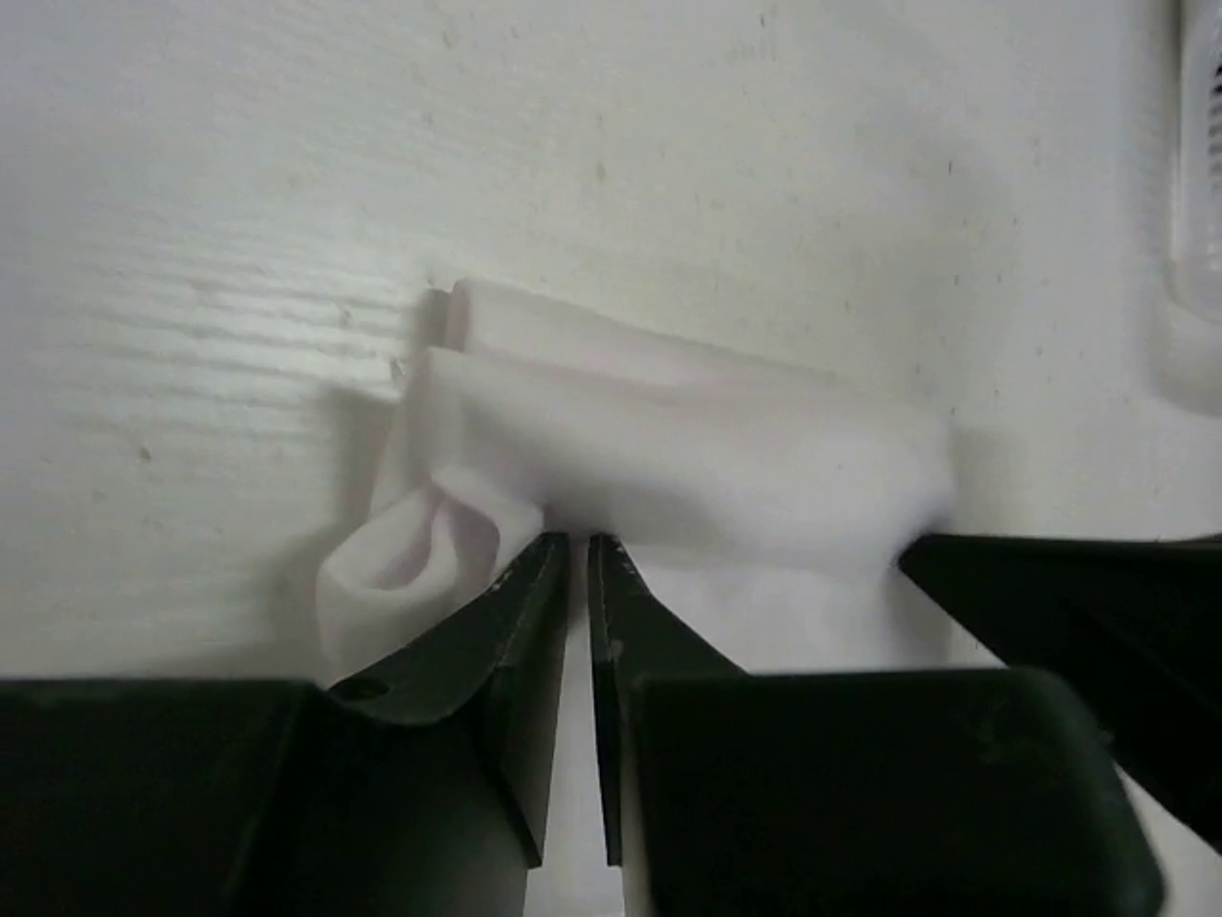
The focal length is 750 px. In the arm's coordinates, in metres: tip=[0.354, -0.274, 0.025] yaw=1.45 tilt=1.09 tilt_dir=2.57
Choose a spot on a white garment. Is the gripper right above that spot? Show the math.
White garment: pixel (760, 488)
Spot straight below the gripper: (570, 551)
Gap right in the picture ~ 0.050 m
Gap up in the picture ~ 0.013 m
Picture right, in the arm's axes = (cos(yaw), sin(yaw)) = (cos(1.45), sin(1.45)) = (0.121, 0.993)
Picture up, in the arm's axes = (-sin(yaw), cos(yaw)) = (-0.993, 0.121)
Move = gap right * picture right + gap up * picture up = 0.050 * (0.121, 0.993) + 0.013 * (-0.993, 0.121) = (-0.007, 0.051) m
Goal = tip + move = (0.354, -0.274) + (-0.007, 0.051) = (0.347, -0.223) m
Distance to move = sqrt((-0.007)**2 + 0.051**2) = 0.051 m
Lined up (within 0.02 m)? 0.051 >= 0.02, so no
